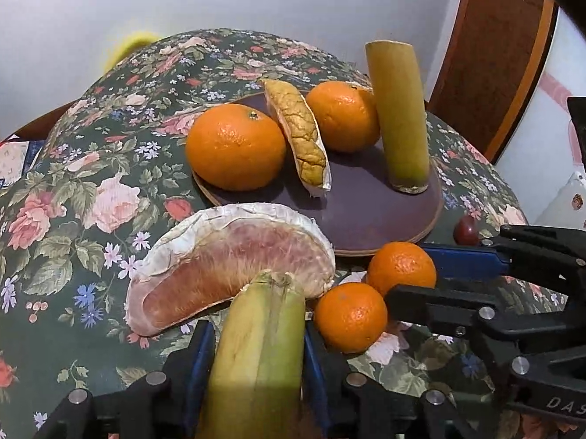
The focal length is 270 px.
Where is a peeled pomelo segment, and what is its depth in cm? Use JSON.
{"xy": [207, 257], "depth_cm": 11.6}
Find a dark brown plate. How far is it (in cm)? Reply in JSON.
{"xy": [360, 214], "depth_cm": 16.6}
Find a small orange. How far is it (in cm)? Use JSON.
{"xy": [350, 314], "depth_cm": 10.2}
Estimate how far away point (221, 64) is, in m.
0.37
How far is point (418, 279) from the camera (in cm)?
10.9
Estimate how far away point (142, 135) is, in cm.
20.6
